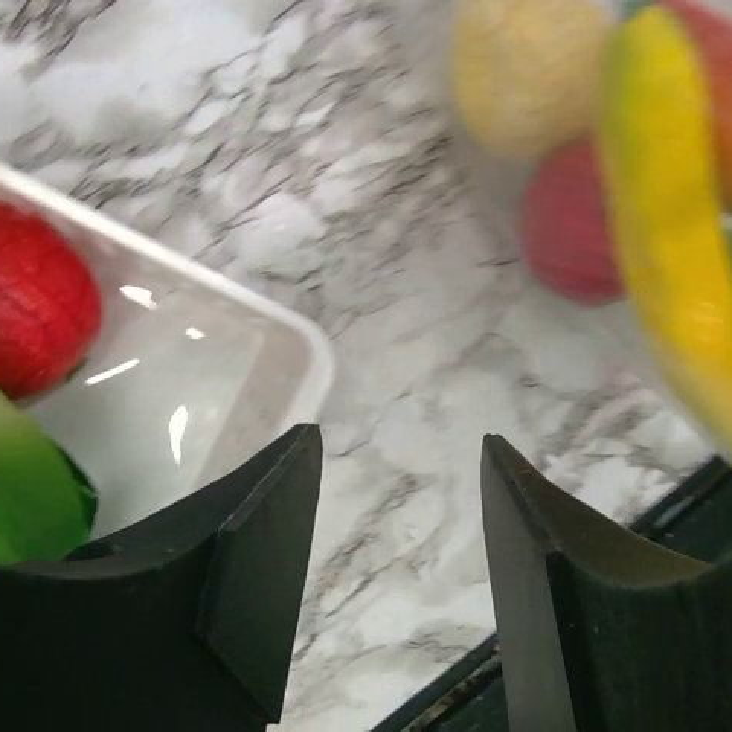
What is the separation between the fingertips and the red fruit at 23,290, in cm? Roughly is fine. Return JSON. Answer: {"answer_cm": 14}
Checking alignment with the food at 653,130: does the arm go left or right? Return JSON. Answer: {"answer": "right"}
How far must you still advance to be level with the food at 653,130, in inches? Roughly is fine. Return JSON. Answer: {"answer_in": 4}
